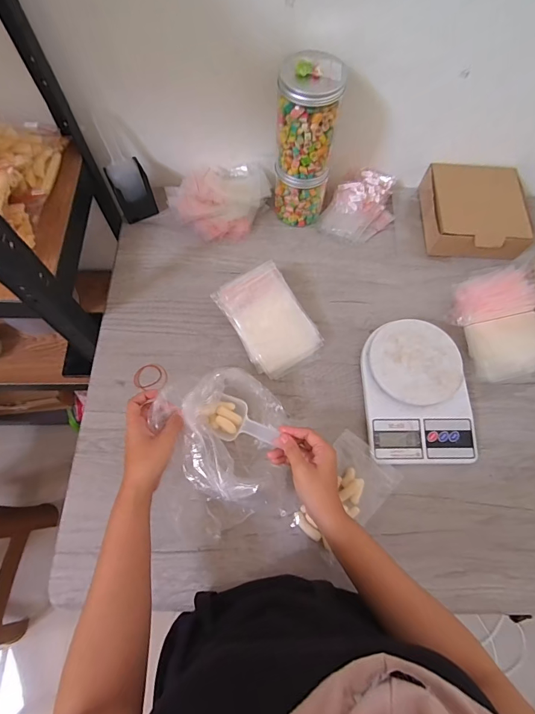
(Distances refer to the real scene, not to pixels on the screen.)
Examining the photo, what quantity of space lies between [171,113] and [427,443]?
2.187 feet

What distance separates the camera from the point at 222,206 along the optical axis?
66.1cm

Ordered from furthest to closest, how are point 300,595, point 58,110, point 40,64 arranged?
1. point 58,110
2. point 40,64
3. point 300,595

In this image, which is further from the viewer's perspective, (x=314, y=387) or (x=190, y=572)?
(x=314, y=387)

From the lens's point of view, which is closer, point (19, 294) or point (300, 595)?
point (300, 595)

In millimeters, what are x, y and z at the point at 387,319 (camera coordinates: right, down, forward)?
(203, -62, 624)

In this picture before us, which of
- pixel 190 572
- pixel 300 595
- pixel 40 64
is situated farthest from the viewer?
pixel 40 64

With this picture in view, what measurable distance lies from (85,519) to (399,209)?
2.440 ft

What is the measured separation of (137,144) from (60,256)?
249 millimetres

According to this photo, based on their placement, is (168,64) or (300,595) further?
(168,64)

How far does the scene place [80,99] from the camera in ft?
1.881

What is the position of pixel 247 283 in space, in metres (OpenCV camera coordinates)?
(-0.031, -0.116, 0.588)

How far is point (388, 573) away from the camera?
375 millimetres

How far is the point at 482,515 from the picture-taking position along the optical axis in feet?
1.676

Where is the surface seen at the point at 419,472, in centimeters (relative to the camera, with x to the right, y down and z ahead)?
(21.5, 16.4, 51.7)

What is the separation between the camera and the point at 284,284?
0.591 m

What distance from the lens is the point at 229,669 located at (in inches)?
10.80

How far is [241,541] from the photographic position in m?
0.487

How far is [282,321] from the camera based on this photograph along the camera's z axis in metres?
0.581

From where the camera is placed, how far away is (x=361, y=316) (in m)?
0.623

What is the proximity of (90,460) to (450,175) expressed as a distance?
2.432 ft

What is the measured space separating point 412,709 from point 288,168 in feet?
2.064

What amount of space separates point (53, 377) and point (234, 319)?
0.548 metres
